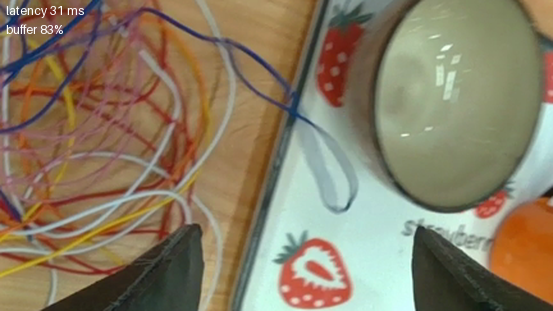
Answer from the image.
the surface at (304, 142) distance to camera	33 centimeters
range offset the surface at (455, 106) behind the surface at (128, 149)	6 centimeters
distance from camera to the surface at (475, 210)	41 centimeters
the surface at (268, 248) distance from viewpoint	33 centimeters
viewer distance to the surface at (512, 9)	31 centimeters
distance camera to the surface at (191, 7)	29 centimeters
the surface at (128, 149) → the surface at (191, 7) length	8 centimeters
